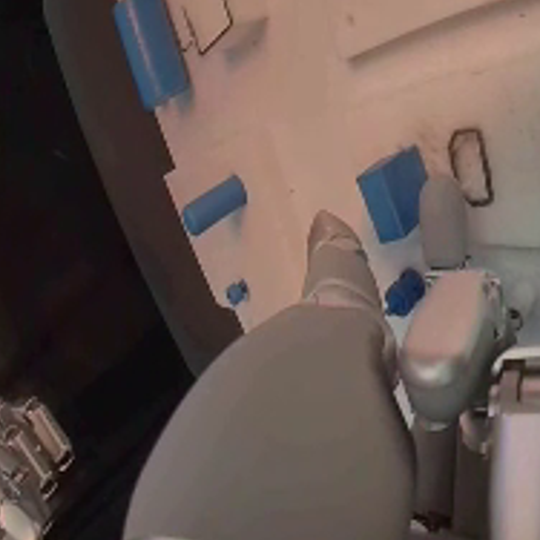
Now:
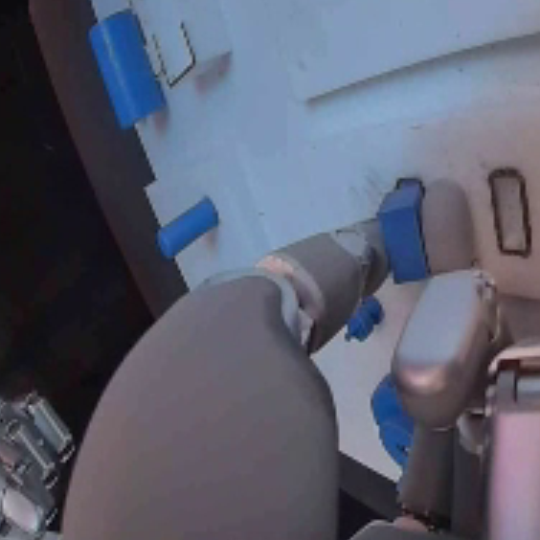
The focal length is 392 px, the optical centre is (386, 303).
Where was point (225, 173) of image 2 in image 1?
[255, 148]
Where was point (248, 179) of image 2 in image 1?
[280, 152]
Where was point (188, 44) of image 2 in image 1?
[225, 6]
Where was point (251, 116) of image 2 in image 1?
[287, 82]
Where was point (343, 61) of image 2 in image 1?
[398, 9]
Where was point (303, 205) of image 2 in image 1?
[342, 173]
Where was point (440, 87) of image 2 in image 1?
[501, 34]
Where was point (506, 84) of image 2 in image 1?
out of view
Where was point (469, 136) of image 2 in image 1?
[535, 78]
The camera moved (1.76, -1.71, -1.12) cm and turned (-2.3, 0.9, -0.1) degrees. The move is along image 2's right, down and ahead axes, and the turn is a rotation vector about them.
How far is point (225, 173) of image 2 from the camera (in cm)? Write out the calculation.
Same point in image 1: (255, 148)
Lens distortion: too large to triangulate
Depth: about 20.9 cm
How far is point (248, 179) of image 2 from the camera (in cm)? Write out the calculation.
Same point in image 1: (280, 152)
Lens distortion: too large to triangulate
Depth: about 20.6 cm
